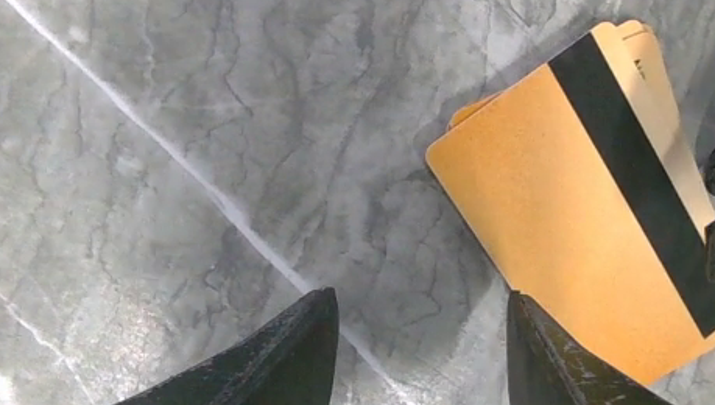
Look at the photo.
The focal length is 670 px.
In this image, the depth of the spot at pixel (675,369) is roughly 17 cm.
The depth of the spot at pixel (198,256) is 15 cm.
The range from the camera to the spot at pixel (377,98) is 15 cm.
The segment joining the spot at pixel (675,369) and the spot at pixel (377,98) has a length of 11 cm.
